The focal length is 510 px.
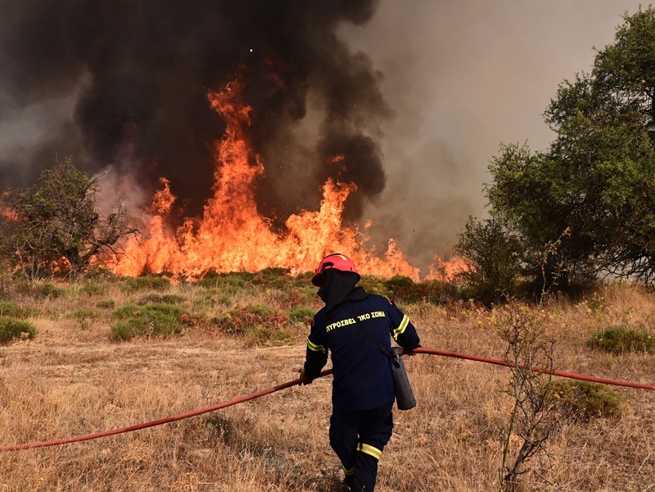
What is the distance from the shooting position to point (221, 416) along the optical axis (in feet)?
19.8

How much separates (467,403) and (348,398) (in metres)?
3.59

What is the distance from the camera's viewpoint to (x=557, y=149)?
17306 millimetres

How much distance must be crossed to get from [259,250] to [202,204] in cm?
771

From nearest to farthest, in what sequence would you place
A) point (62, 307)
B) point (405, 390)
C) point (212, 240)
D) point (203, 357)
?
point (405, 390)
point (203, 357)
point (62, 307)
point (212, 240)

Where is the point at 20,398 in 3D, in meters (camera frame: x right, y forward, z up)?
(-3.93, 6.29, -1.95)

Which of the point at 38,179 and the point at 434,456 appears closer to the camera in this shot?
the point at 434,456

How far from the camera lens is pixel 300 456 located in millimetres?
5173

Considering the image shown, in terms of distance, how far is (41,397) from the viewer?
648cm

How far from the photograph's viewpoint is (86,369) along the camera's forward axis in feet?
29.7

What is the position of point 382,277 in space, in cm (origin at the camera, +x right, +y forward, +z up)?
(291, 2710, -167)

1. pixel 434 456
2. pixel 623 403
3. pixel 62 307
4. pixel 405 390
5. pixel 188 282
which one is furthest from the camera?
pixel 188 282

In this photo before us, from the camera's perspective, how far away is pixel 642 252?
17.8m

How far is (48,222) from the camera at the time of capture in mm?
25046

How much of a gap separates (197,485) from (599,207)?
640 inches

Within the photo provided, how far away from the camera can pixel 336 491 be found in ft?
14.6

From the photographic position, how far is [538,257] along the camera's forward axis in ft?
54.7

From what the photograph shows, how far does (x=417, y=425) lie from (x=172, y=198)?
39.4m

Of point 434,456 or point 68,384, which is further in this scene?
point 68,384

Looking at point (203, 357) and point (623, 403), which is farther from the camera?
point (203, 357)

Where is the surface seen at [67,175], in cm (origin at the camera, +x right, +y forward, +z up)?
(-1382, 2622, 372)

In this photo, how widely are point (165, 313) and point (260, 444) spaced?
33.5 ft

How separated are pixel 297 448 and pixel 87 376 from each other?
492 centimetres
